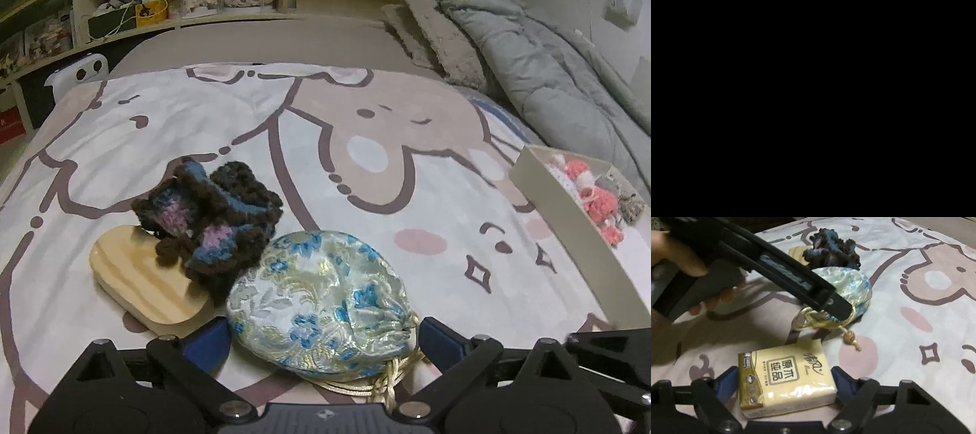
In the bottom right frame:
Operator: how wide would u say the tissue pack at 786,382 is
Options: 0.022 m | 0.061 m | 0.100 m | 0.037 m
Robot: 0.061 m
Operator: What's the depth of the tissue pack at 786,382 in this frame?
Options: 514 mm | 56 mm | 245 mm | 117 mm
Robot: 117 mm
